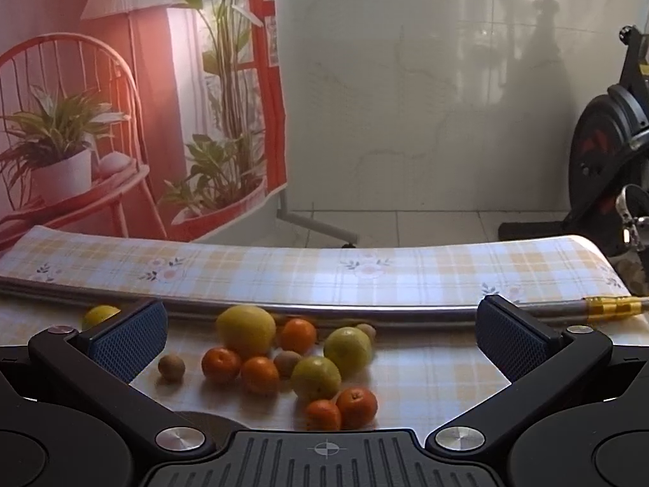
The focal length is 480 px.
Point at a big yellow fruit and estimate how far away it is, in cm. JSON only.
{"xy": [245, 328], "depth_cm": 45.6}
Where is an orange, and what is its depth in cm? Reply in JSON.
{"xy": [359, 405], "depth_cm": 38.3}
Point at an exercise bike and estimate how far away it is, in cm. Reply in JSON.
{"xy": [613, 155], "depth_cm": 107.8}
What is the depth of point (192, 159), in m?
1.15
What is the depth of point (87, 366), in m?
0.07
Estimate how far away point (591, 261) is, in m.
0.58
